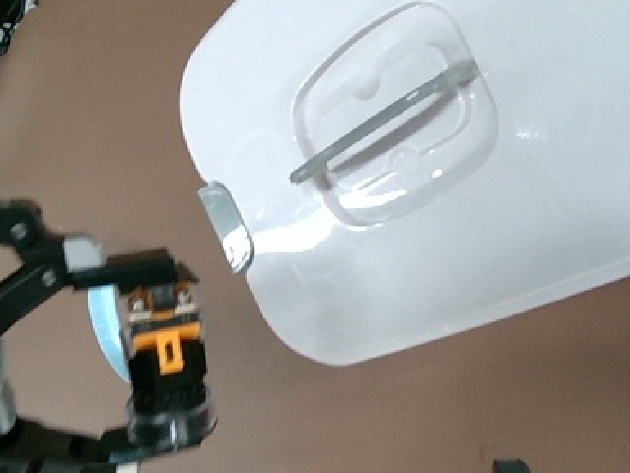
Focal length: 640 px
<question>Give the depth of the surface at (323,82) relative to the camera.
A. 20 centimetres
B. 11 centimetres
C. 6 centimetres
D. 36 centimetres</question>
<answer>D.</answer>
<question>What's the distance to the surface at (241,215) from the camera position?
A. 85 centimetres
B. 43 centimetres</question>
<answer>B.</answer>
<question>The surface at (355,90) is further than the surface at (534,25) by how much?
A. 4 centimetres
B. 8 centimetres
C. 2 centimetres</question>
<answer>B.</answer>
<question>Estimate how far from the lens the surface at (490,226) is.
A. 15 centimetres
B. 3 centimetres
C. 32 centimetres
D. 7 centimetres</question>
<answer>C.</answer>
